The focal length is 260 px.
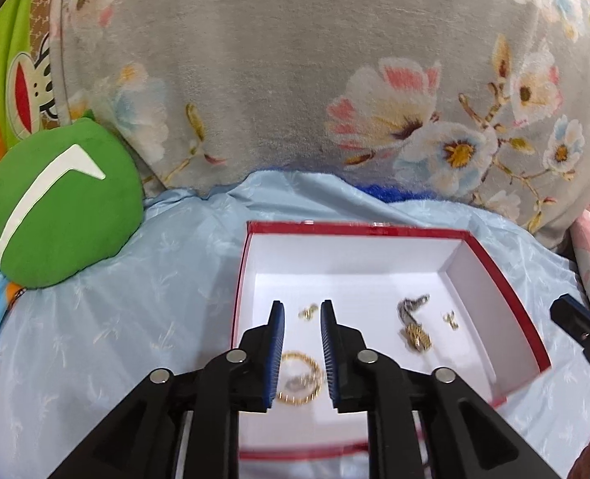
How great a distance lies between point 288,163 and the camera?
0.447 m

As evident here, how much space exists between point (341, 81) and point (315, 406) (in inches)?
16.40

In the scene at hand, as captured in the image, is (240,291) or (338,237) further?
(338,237)

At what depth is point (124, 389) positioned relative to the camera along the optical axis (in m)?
0.194

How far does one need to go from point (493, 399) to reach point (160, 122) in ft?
2.137

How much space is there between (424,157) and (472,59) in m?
0.211

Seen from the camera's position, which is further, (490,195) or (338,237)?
(490,195)

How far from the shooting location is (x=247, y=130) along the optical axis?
0.391 metres

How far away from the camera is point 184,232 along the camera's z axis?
0.381 m

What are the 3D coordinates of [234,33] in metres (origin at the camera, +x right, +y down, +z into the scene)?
(-0.088, -0.289, 0.265)

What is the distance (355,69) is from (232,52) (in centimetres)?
18.0

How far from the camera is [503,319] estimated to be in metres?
0.237

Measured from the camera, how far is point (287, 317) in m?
0.299

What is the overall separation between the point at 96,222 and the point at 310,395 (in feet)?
1.318

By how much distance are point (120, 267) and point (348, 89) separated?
438 mm

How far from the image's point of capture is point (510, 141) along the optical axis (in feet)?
1.115

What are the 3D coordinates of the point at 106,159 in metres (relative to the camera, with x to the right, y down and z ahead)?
(-0.338, -0.144, 0.348)

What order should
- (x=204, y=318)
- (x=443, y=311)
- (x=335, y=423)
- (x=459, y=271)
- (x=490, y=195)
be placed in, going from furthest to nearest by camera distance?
(x=490, y=195)
(x=459, y=271)
(x=443, y=311)
(x=204, y=318)
(x=335, y=423)

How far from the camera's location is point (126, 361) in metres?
0.221

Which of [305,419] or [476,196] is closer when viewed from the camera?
[305,419]

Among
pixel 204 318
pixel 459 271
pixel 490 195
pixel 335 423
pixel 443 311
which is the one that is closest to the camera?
pixel 335 423

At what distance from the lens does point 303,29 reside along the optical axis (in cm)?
26.2

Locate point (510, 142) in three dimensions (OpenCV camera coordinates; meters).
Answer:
(0.423, -0.194, 0.341)
